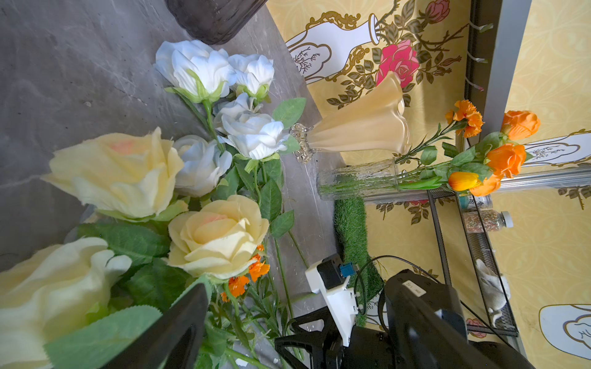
<question>Is the spot at pixel x=315, y=137 nearer than 700 mm to the camera or not? Reply YES or NO.</question>
<answer>YES.</answer>
<question>So is the spot at pixel x=418, y=194 further from the camera than 440 mm, would you say? Reply YES or NO.</question>
<answer>YES.</answer>
<question>So which is further, the spot at pixel x=433, y=173 or the spot at pixel x=186, y=246? Tell me briefly.</question>
<answer>The spot at pixel x=433, y=173 is further away.</answer>
<question>Could you estimate how far the spot at pixel x=61, y=340 is from the camera? [millimetres] Tell me briefly.</question>
<answer>It's about 106 mm away.</answer>
<question>How distant is the spot at pixel x=433, y=173 from the spot at pixel x=315, y=137? [millimetres] Tell me briefly.</question>
<answer>~262 mm</answer>
<question>What's the range from the camera to the spot at pixel x=428, y=178? [millimetres] Tell me briefly.</question>
<answer>Roughly 438 mm from the viewpoint.</answer>
